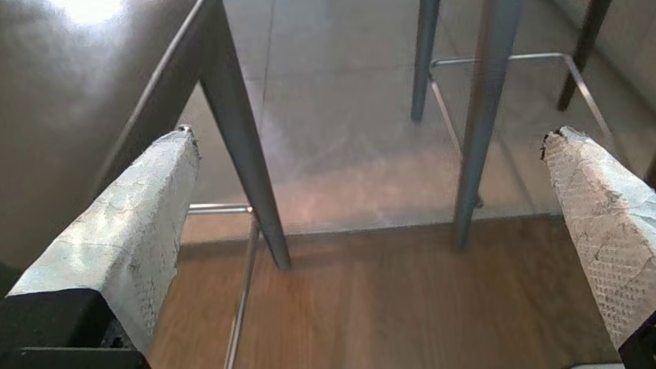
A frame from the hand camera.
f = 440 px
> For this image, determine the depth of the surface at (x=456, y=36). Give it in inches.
It's roughly 58.5 in from the lens.
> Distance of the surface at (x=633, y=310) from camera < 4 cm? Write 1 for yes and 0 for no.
0
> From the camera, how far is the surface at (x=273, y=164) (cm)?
I'd say 113.0 cm.
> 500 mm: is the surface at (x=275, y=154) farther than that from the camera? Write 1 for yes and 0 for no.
1
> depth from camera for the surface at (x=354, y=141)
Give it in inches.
That's 45.7 in.
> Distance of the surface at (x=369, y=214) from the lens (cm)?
Roughly 99.2 cm.
